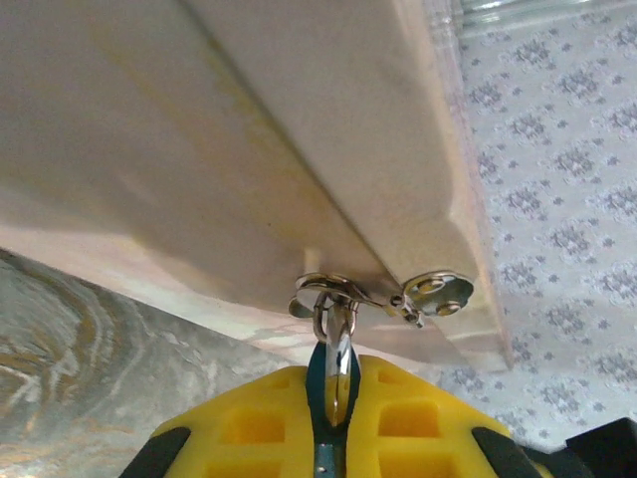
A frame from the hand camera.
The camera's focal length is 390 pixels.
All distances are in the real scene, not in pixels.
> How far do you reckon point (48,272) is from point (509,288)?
622 mm
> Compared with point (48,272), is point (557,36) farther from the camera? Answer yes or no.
yes
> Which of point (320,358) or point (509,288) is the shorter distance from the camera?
point (320,358)
